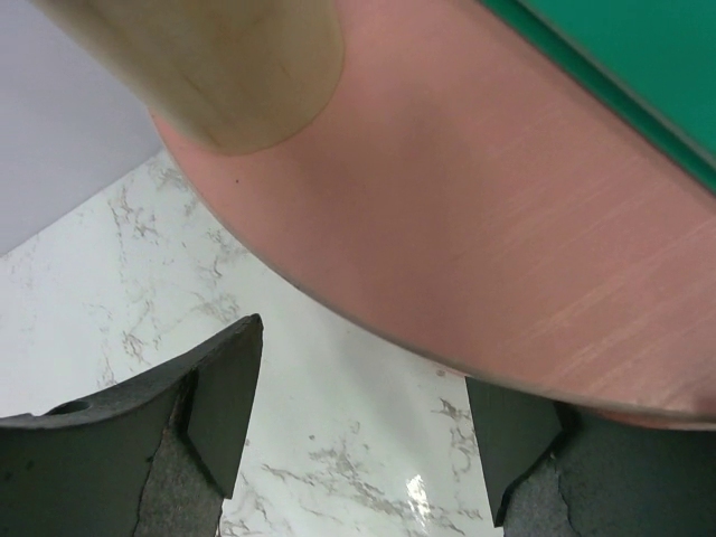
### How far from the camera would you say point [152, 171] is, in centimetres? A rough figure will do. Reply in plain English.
I'd say 31 centimeters.

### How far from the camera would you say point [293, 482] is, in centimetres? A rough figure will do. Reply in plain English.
Around 24 centimeters.

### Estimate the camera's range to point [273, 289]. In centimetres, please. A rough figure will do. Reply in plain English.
Close to 27 centimeters.

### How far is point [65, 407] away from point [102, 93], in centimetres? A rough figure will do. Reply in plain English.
That's roughly 24 centimeters.

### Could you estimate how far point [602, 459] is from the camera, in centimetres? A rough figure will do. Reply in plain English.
Estimated at 6 centimeters.

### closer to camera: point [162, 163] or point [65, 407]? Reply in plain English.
Point [65, 407], it seems.

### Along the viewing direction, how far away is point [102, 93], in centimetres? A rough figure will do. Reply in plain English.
Point [102, 93] sits about 26 centimeters away.

